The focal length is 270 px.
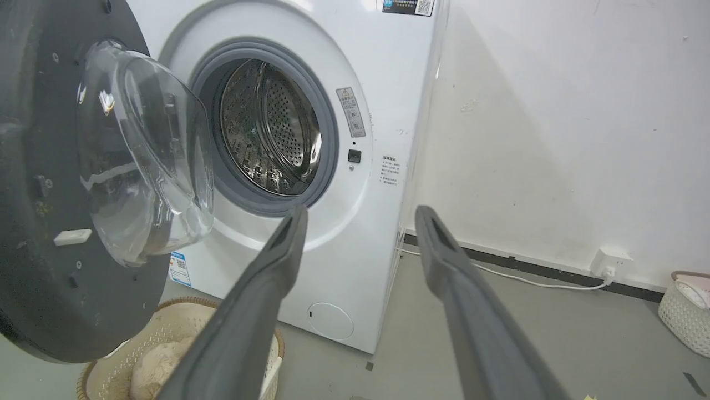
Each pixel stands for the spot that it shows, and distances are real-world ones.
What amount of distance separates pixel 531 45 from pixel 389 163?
65.4cm

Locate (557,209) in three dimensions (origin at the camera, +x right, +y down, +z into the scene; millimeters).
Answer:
(674, 41, 885)

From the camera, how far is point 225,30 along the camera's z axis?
1.527 ft

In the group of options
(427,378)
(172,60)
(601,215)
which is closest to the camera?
(172,60)

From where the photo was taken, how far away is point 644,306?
2.797 ft

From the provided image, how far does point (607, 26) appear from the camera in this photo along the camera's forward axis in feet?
2.235

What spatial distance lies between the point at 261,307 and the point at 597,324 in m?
1.101

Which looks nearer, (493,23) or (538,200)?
(493,23)

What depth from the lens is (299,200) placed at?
0.545 metres

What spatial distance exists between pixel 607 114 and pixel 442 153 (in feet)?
1.526

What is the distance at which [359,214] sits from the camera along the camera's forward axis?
1.623 ft

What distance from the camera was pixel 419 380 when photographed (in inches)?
23.96

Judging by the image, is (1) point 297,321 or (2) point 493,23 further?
(2) point 493,23

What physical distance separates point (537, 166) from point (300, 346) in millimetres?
874

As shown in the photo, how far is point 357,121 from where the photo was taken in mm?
453

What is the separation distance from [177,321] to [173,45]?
0.558 metres

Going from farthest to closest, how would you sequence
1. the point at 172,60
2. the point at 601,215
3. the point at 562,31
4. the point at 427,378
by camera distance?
the point at 601,215 > the point at 562,31 > the point at 427,378 > the point at 172,60

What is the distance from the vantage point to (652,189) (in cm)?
78.1

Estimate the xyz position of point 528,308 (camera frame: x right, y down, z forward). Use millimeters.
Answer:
(544, 348, 831)

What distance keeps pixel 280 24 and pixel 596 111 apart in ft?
2.881

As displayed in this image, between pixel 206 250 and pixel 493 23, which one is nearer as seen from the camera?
pixel 206 250

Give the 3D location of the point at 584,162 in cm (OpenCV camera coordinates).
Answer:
(70.7, -10.4, 81.3)

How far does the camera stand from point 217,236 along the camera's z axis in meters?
0.631
